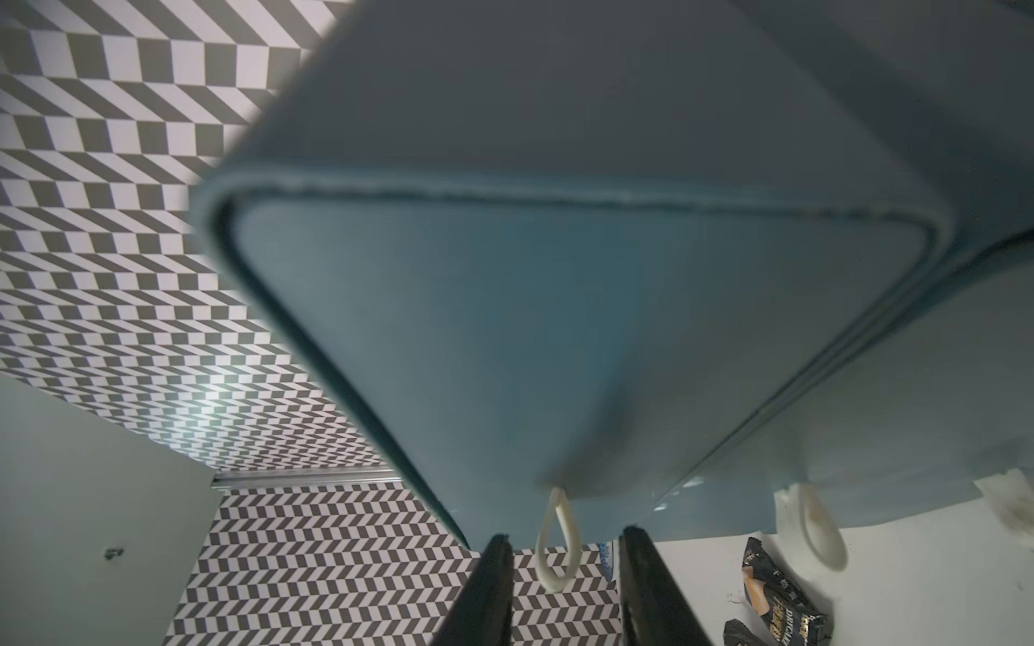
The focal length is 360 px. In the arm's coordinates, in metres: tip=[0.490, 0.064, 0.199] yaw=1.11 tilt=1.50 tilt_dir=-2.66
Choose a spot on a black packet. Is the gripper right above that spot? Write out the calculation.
Black packet: at (770, 586)
Going straight down, the gripper lands at: (567, 543)
Error right in the picture ~ -0.166 m, after correcting for the viewing angle (in raw pixels, the point is right of the landing spot)
Error up in the picture ~ -0.088 m
Picture right, in the arm's axes = (cos(yaw), sin(yaw)) = (cos(1.11), sin(1.11)) = (0.445, 0.896)
Picture up, in the arm's axes = (-sin(yaw), cos(yaw)) = (-0.896, 0.445)
Move = error right * picture right + error up * picture up = -0.166 * (0.445, 0.896) + (-0.088) * (-0.896, 0.445) = (0.005, -0.188) m
New position = tip + move = (0.490, 0.064) + (0.005, -0.188) = (0.495, -0.124) m
Length of the move = sqrt(0.005**2 + (-0.188)**2) = 0.188 m
Lined up (within 0.02 m)? 0.188 >= 0.02, so no
